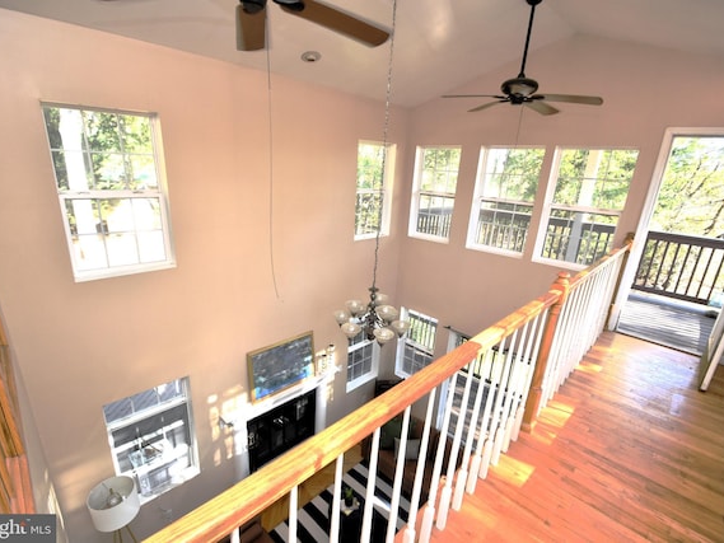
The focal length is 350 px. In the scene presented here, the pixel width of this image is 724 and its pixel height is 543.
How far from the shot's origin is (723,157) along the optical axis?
21.4 feet

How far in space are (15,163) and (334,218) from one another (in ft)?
10.5

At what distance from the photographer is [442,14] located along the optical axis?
342cm

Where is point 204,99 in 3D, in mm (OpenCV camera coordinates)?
(-1534, -1676, 3514)

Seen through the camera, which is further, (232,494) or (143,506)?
(143,506)

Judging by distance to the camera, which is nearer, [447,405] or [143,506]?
[447,405]

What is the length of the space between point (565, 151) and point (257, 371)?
195 inches

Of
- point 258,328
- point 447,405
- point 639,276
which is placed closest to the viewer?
point 447,405

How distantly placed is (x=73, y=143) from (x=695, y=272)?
798 cm

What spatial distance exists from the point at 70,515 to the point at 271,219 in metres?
3.61

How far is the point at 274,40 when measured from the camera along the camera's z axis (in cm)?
339

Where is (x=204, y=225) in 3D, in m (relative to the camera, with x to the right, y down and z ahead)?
(-1.65, -0.48, 3.78)

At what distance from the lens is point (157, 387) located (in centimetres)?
390

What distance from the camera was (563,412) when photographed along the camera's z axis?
2.49 meters

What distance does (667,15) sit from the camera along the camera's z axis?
8.98 feet

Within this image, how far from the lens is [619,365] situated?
3.26m

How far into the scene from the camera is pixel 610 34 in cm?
375

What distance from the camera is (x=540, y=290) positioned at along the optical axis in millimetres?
4878

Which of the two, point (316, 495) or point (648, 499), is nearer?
point (648, 499)

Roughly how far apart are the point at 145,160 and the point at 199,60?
1.08 m

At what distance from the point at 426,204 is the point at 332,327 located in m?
2.61

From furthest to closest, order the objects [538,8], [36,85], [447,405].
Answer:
[538,8] > [36,85] > [447,405]

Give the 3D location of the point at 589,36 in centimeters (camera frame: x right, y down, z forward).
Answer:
(264, -272, 399)
